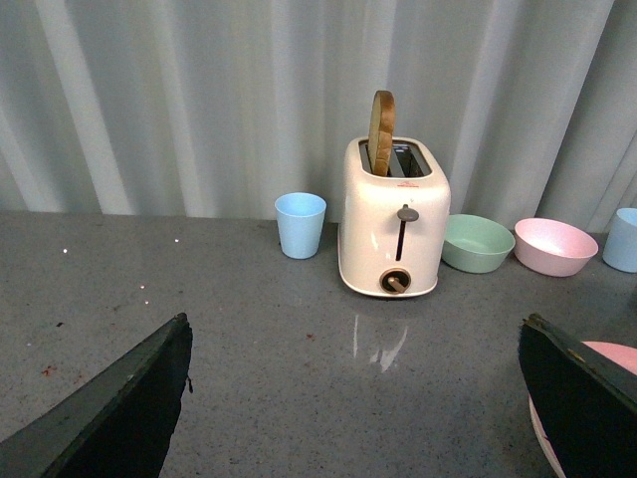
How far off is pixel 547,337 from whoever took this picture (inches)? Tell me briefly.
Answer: Seen from the camera, pixel 547,337 lies at a depth of 3.5 in.
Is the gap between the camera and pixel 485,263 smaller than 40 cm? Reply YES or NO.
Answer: NO.
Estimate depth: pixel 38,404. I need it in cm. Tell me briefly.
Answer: The camera is separated from pixel 38,404 by 39.3 cm.
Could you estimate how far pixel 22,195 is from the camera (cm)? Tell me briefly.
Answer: Pixel 22,195 is at a depth of 71.6 cm.
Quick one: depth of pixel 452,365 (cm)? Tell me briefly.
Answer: The range from the camera to pixel 452,365 is 45.6 cm.
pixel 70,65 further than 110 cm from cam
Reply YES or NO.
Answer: NO.
